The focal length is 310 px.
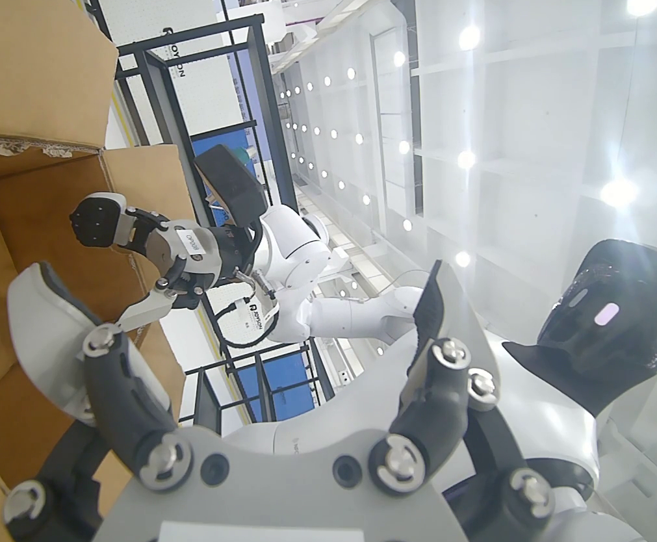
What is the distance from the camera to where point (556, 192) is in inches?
178.69

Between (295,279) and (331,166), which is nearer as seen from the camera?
(295,279)

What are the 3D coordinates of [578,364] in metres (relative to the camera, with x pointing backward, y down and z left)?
(-0.506, 0.140, -0.372)

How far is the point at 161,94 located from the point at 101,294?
0.79m

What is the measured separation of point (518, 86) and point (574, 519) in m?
5.60

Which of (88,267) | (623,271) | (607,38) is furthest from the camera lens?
(607,38)

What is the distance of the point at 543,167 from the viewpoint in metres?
4.62

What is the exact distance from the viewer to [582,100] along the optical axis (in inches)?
156.89

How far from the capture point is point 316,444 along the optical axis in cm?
50.9

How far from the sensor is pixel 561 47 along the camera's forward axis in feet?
12.81

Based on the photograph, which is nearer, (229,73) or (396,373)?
(396,373)

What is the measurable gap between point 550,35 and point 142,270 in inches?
221.07

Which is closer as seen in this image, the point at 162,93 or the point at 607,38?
the point at 162,93

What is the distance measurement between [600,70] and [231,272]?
5.43m

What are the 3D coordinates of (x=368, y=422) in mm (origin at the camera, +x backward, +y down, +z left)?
(-494, 229, -59)

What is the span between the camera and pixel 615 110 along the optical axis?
3.83 metres

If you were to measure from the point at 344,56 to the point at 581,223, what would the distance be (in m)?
5.92

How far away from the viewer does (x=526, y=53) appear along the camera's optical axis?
4.24m

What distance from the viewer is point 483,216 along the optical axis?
5.52 m

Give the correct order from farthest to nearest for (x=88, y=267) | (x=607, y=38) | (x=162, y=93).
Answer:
1. (x=607, y=38)
2. (x=162, y=93)
3. (x=88, y=267)

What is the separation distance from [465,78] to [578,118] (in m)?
1.77

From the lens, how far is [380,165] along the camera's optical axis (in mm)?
7178

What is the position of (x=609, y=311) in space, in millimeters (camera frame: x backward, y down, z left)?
(-482, 58, -403)
